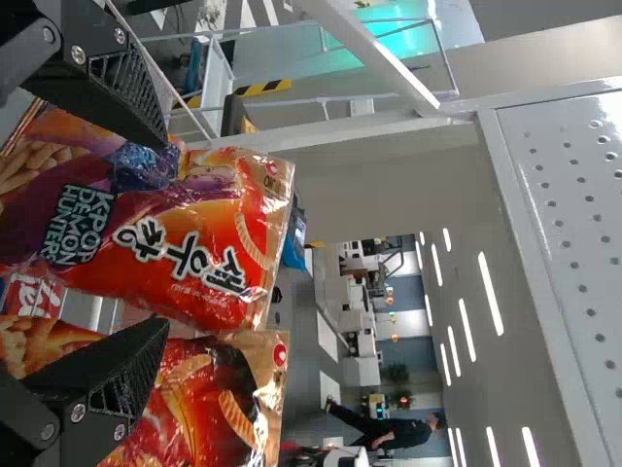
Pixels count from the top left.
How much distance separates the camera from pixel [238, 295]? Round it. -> It's 26 centimetres away.
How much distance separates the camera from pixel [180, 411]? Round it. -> It's 21 centimetres away.
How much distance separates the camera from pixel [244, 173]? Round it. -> It's 30 centimetres away.
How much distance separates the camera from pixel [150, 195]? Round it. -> It's 25 centimetres away.
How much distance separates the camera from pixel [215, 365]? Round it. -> It's 23 centimetres away.
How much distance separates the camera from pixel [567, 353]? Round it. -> It's 24 centimetres away.
